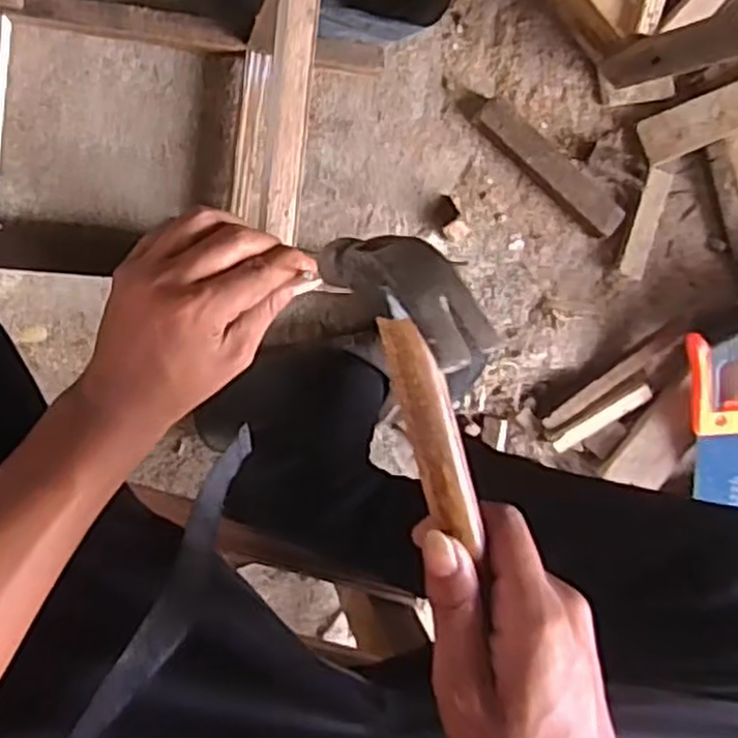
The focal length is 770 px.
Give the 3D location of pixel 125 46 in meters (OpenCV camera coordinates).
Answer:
(-0.212, -0.282, 0.615)

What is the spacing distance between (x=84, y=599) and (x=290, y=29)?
1.105 ft

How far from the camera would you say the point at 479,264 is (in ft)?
2.420

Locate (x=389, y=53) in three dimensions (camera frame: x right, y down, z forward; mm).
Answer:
(16, -296, 683)

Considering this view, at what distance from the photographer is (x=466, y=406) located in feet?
2.581

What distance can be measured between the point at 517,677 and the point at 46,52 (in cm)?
57.5

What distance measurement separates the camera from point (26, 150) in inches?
23.71

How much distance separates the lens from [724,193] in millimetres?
786

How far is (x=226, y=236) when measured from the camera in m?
0.382

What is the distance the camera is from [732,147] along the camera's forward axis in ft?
2.549

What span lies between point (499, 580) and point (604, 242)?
501mm

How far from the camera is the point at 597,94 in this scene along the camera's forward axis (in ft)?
2.445

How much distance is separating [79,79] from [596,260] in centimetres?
51.1

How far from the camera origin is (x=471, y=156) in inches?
28.26

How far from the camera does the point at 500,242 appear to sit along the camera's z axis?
2.427ft

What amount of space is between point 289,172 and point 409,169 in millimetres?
295

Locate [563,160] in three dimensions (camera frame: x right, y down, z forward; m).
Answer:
(0.177, -0.203, 0.727)

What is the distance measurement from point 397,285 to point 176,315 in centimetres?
13.2
